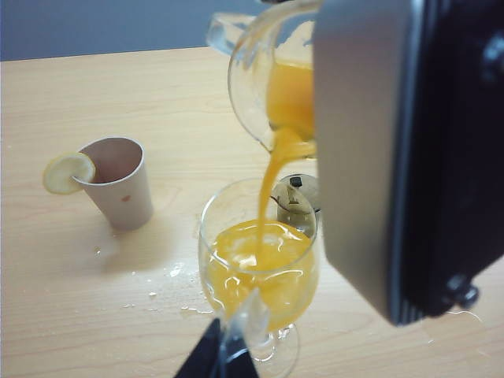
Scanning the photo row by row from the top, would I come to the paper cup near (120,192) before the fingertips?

yes

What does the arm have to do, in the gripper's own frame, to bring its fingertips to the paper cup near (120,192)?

0.138 meters to the left, 0.104 meters down, 0.260 meters forward

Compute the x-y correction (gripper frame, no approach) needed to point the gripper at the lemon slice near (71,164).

0.181 meters to the left, 0.073 meters down

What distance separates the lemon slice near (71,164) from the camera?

0.359 meters

